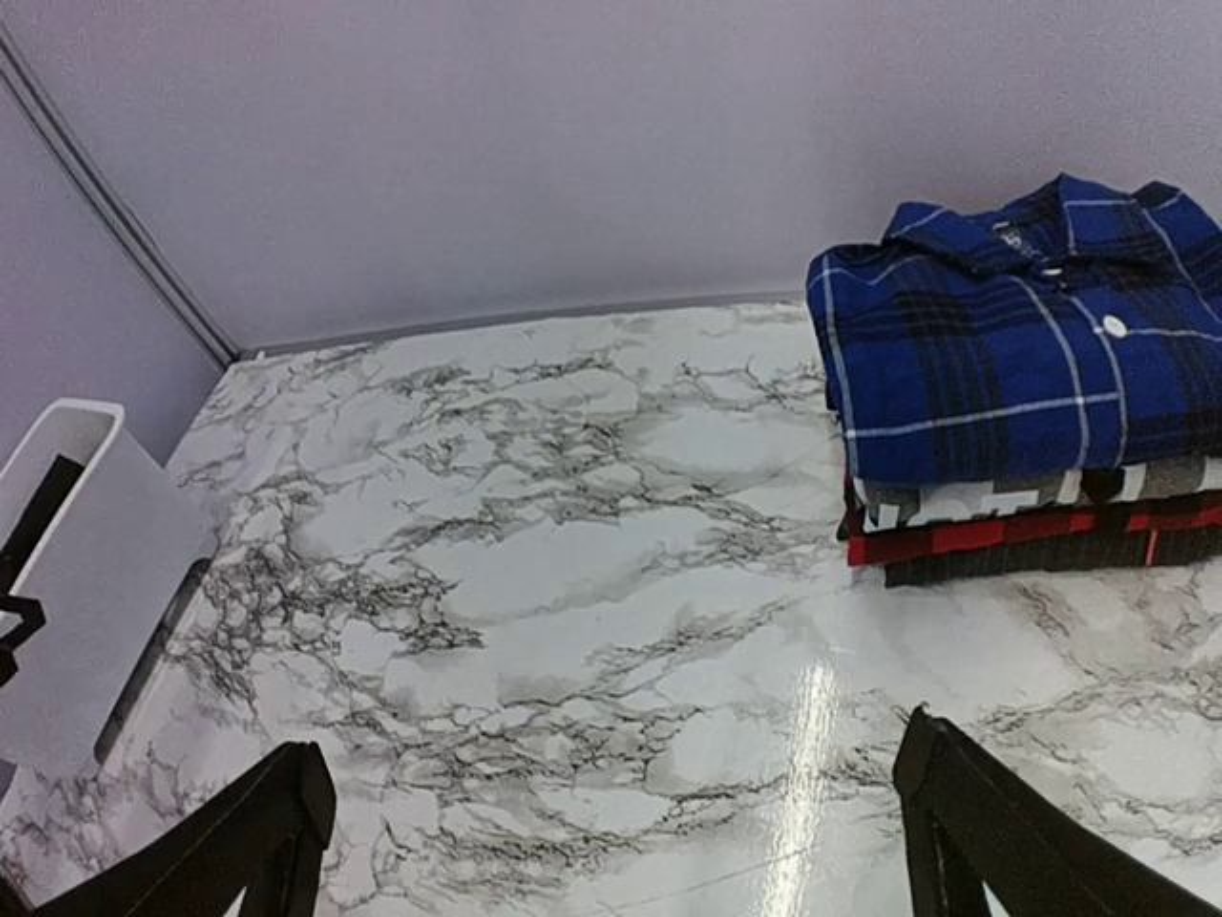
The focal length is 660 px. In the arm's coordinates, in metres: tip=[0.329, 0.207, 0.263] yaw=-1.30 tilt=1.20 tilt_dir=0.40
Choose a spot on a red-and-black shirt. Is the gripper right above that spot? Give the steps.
Red-and-black shirt: pixel (944, 537)
Where the gripper would land: (754, 879)
Offset right in the picture ≈ 0.125 m
Offset up in the picture ≈ 0.147 m
Picture right, in the arm's axes = (cos(yaw), sin(yaw)) = (cos(-1.30), sin(-1.30)) = (0.267, -0.964)
Picture up, in the arm's axes = (-sin(yaw), cos(yaw)) = (0.964, 0.267)
Move = offset right × picture right + offset up × picture up = 0.125 × (0.267, -0.964) + 0.147 × (0.964, 0.267) = (0.175, -0.081) m
Target = tip + move = (0.329, 0.207) + (0.175, -0.081) = (0.504, 0.126) m
Length of the move = √(0.175² + (-0.081)²) = 0.193 m
Lined up (within 0.02 m)? 0.193 ≥ 0.02, so no
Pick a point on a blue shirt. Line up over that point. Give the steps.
Blue shirt: pixel (1012, 363)
Where the gripper would land: (754, 879)
Offset right in the picture ≈ 0.155 m
Offset up in the picture ≈ 0.165 m
Picture right, in the arm's axes = (cos(yaw), sin(yaw)) = (cos(-1.30), sin(-1.30)) = (0.267, -0.964)
Picture up, in the arm's axes = (-sin(yaw), cos(yaw)) = (0.964, 0.267)
Move = offset right × picture right + offset up × picture up = 0.155 × (0.267, -0.964) + 0.165 × (0.964, 0.267) = (0.200, -0.105) m
Target = tip + move = (0.329, 0.207) + (0.200, -0.105) = (0.529, 0.102) m
Length of the move = √(0.200² + (-0.105)²) = 0.226 m
Lined up before the move (within 0.02 m)? 0.226 ≥ 0.02, so no
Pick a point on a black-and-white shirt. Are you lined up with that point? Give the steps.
Black-and-white shirt: pixel (955, 501)
Where the gripper would land: (754, 879)
Offset right in the picture ≈ 0.126 m
Offset up in the picture ≈ 0.146 m
Picture right, in the arm's axes = (cos(yaw), sin(yaw)) = (cos(-1.30), sin(-1.30)) = (0.267, -0.964)
Picture up, in the arm's axes = (-sin(yaw), cos(yaw)) = (0.964, 0.267)
Move = offset right × picture right + offset up × picture up = 0.126 × (0.267, -0.964) + 0.146 × (0.964, 0.267) = (0.174, -0.082) m
Target = tip + move = (0.329, 0.207) + (0.174, -0.082) = (0.503, 0.125) m
Length of the move = √(0.174² + (-0.082)²) = 0.192 m
Lined up (within 0.02 m)? 0.192 ≥ 0.02, so no
